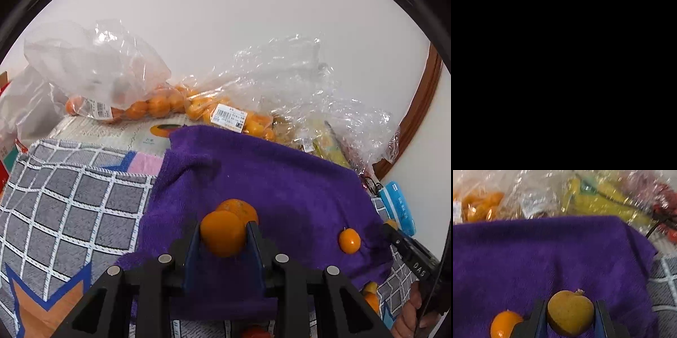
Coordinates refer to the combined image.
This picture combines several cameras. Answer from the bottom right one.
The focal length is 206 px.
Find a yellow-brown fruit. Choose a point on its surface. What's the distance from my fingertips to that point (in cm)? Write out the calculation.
Where the fingertips would meet: pixel (572, 310), depth ≈ 12.9 cm
Yellow-brown fruit: pixel (570, 315), depth ≈ 10.3 cm
Forward = object depth - fingertip depth = 10.3 - 12.9 = -2.6 cm
Right of the fingertips ≈ -0.1 cm
Down from the fingertips ≈ -0.4 cm
Distance = sqrt(forward^2 + right^2 + down^2) = sqrt((-2.6)^2 + (-0.1)^2 + (-0.4)^2) = 2.6 cm
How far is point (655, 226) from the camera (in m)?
0.248
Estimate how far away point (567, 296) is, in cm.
11.1
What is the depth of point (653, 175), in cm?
23.6
